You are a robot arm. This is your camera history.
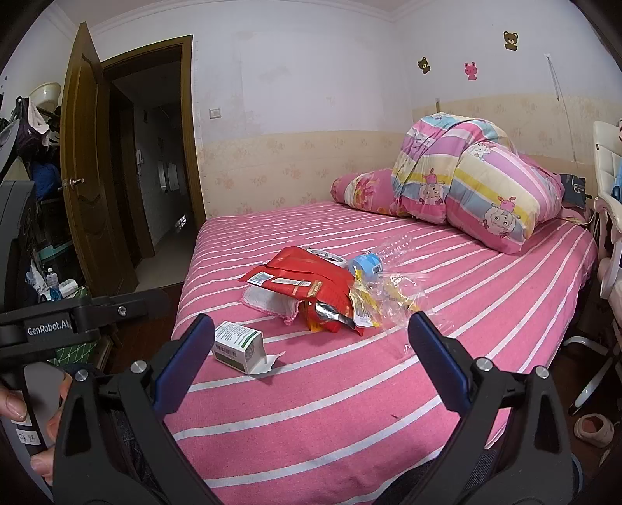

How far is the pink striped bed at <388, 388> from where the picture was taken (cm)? 24 centimetres
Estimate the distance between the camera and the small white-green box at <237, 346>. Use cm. 27 centimetres
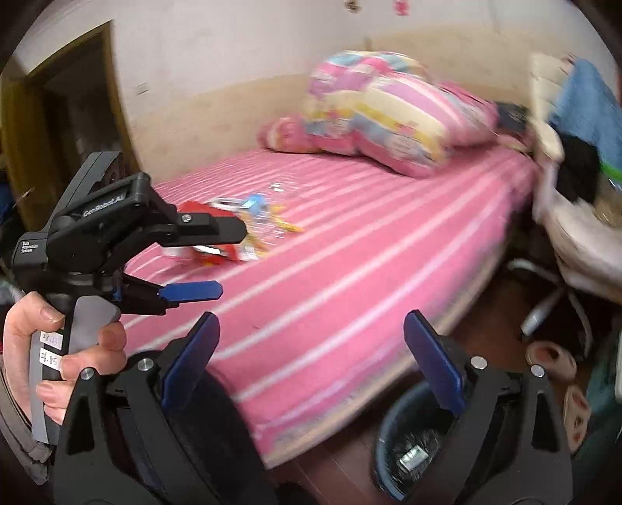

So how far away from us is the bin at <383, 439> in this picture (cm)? 29 centimetres
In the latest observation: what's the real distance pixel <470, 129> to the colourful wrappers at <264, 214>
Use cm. 73 centimetres
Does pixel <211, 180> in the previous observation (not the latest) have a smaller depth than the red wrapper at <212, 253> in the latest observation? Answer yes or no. No
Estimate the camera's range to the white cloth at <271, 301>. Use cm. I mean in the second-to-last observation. 44 centimetres
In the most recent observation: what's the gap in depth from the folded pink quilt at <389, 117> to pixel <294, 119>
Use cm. 51 centimetres
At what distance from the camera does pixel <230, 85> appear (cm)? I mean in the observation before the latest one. 146 centimetres
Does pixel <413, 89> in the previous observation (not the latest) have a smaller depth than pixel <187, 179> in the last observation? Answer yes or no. No
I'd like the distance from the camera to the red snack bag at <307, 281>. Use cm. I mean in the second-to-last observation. 34 centimetres
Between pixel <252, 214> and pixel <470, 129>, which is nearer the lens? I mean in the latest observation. Pixel <252, 214>
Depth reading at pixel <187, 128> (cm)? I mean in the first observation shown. 145 centimetres
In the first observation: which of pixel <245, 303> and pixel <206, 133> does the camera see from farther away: Pixel <206, 133>
